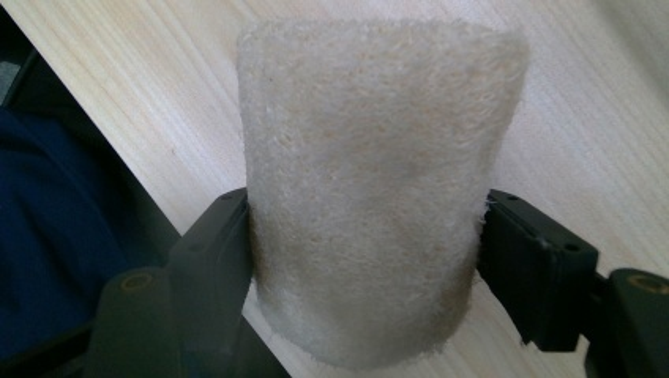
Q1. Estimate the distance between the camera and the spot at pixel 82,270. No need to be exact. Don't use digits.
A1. Two hundred nine millimetres

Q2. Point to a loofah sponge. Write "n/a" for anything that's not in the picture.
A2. 371,213

